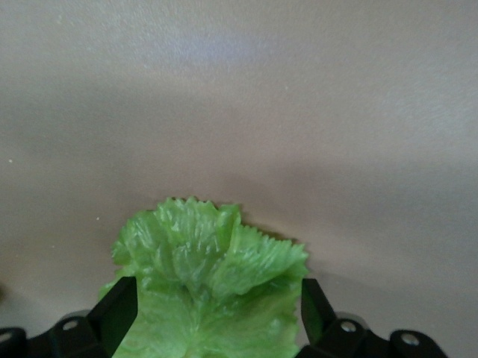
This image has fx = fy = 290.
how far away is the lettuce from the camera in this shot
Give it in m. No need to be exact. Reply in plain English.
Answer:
Measured from the camera, the lettuce is 0.16 meters away.
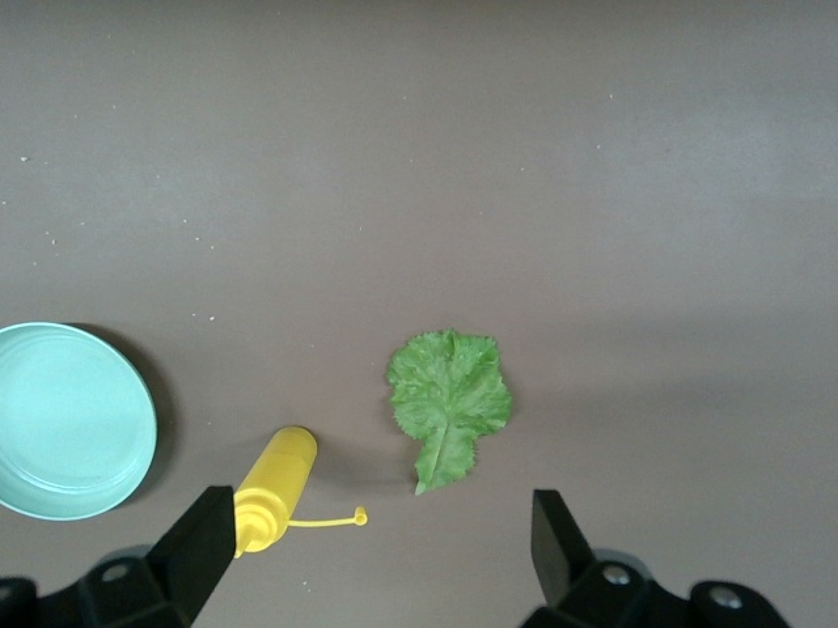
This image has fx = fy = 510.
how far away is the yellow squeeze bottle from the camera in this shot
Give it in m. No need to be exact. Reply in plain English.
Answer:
Measured from the camera, the yellow squeeze bottle is 0.38 meters away.
